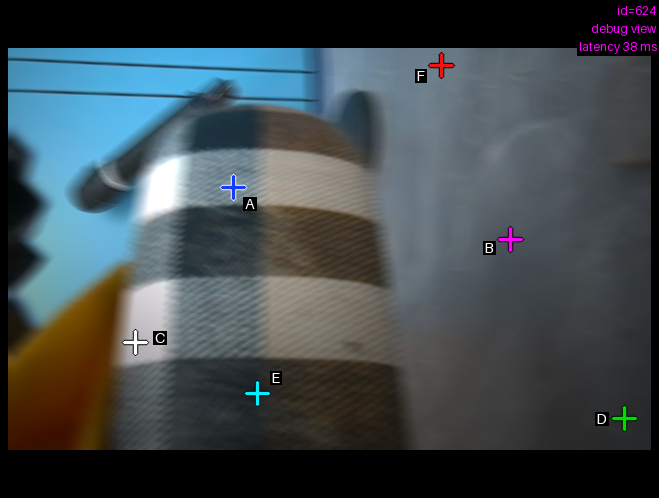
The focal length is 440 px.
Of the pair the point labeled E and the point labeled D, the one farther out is the point labeled D.
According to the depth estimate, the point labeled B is 319mm from the camera.
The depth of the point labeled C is 73mm.
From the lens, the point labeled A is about 85mm away.
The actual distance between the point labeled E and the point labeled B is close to 285mm.
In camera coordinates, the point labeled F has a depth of 397mm.
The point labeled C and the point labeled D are 257mm apart.
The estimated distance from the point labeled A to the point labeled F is 352mm.
